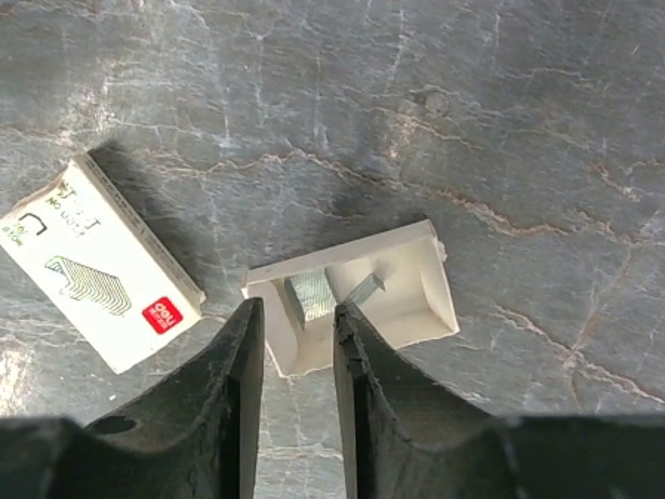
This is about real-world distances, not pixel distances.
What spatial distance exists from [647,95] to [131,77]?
0.441 feet

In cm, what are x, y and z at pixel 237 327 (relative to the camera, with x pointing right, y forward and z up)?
(-2.0, 12.4, -1.7)

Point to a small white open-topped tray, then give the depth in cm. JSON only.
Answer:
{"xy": [390, 289], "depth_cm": 16.6}

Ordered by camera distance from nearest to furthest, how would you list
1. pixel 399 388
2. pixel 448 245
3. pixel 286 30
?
pixel 399 388 < pixel 286 30 < pixel 448 245

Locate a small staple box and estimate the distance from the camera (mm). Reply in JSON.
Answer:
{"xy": [94, 282], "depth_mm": 148}

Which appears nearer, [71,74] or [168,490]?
[168,490]

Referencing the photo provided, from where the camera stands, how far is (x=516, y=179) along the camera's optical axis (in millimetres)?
160

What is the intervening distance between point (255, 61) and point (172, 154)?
33 mm

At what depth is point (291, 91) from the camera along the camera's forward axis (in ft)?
0.492

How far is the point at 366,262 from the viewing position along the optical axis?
16.2 centimetres

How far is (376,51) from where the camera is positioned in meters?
0.147

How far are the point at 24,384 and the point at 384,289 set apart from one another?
0.384 ft

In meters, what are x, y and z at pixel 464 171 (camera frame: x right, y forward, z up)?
(0.036, 0.159, 0.021)

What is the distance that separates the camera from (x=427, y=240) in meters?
0.155

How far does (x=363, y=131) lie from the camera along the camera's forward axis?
0.154 m

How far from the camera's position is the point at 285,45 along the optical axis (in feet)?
0.479

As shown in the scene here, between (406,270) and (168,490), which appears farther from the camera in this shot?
(406,270)

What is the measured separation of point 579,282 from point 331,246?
0.073 m

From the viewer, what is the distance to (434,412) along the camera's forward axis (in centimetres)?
8.1
